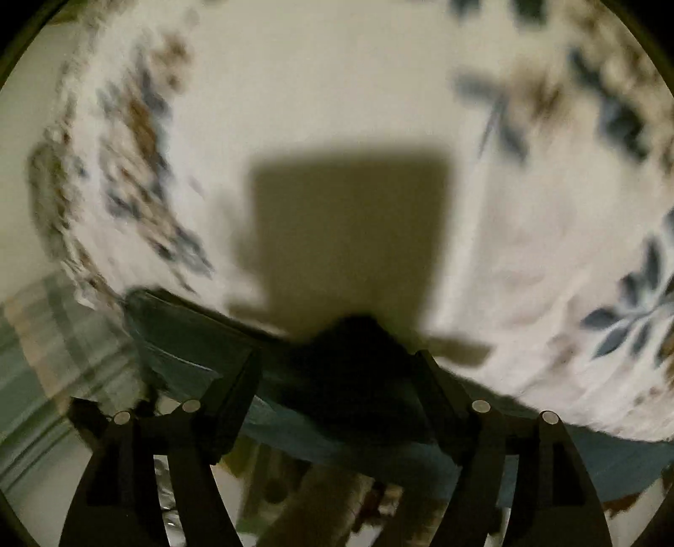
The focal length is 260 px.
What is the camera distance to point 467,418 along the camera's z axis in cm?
6.8

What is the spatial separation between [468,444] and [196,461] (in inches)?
2.99

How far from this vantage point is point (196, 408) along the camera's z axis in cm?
7.2

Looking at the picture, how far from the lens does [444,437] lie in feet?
0.231

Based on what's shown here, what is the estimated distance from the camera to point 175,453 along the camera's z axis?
1.99 inches

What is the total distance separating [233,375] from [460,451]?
8.7 centimetres

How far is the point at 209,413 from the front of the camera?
7.1 cm

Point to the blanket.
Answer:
[337,84]

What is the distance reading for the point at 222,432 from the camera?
0.226ft

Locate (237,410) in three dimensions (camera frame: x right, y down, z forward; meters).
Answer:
(-0.037, 0.047, 0.086)

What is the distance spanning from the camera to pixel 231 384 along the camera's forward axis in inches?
3.53

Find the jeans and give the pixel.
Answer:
[194,341]

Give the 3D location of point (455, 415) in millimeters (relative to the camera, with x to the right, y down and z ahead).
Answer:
(38, 42, 70)

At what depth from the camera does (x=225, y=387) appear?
0.087 m
